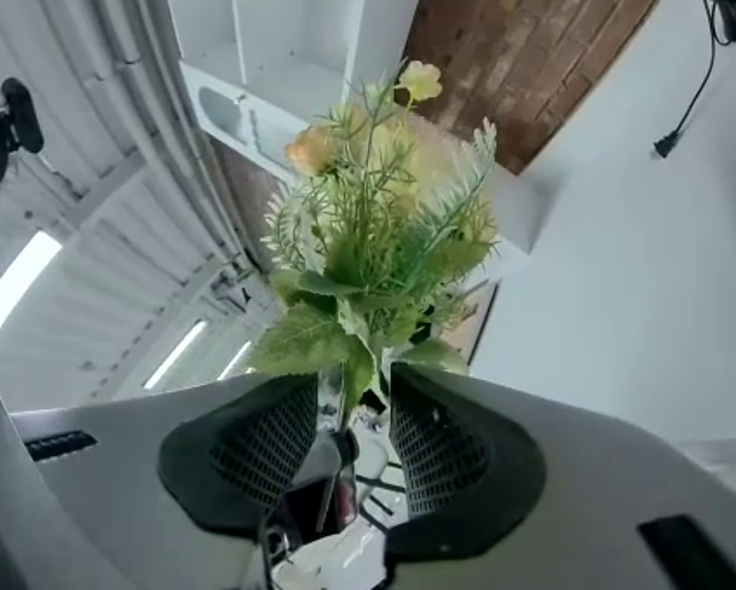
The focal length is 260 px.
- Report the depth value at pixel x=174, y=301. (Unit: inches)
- approximately 102.7 in
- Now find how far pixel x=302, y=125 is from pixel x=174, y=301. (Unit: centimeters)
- approximately 300.1 cm
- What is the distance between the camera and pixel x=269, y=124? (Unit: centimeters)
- approximately 57.8 cm
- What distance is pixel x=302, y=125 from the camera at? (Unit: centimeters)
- approximately 50.1 cm
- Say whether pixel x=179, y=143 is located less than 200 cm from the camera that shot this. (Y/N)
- Y
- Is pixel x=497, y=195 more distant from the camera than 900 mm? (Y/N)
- N
